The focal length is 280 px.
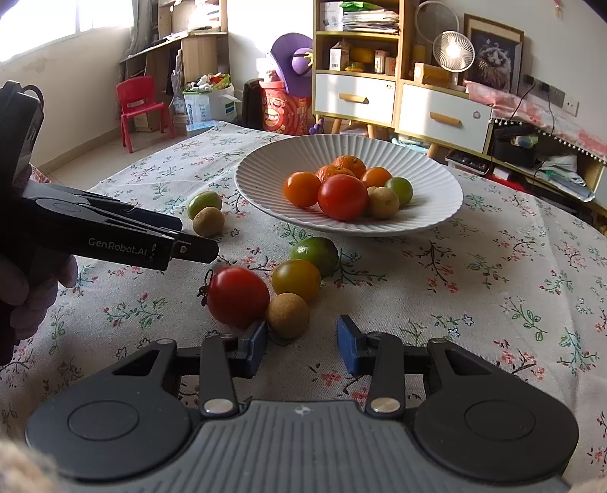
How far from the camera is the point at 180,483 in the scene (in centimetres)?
3.2

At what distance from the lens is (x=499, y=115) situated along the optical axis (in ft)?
2.415

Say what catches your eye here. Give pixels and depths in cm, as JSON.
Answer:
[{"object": "yellow-green tomato", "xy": [296, 280], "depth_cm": 16.9}, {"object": "white ribbed bowl", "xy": [266, 167], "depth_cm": 26.9}, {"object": "red tomato", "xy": [237, 296], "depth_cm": 15.3}, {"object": "brown fruit", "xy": [287, 316], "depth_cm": 14.9}, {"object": "green fruit", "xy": [316, 255], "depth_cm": 18.6}]

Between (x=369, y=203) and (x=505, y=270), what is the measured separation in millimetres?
133

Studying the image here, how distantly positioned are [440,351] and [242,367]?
0.067 m

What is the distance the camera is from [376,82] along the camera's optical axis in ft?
3.065

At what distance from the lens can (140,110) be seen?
1.436 m

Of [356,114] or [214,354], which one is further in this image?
[356,114]

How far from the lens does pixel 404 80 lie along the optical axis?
0.868 metres

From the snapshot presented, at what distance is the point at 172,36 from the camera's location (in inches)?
48.01

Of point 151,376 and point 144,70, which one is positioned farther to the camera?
point 144,70

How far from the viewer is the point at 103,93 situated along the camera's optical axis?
1.599 metres

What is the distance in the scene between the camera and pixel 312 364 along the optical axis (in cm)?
14.6

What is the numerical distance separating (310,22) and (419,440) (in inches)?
64.16

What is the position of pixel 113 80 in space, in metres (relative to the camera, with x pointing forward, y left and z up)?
(1.611, 1.565, 1.482)

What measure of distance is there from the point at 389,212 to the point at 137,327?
201 mm

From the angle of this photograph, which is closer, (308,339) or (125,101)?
(308,339)

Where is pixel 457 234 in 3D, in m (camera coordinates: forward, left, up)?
(0.237, -0.147, 0.023)
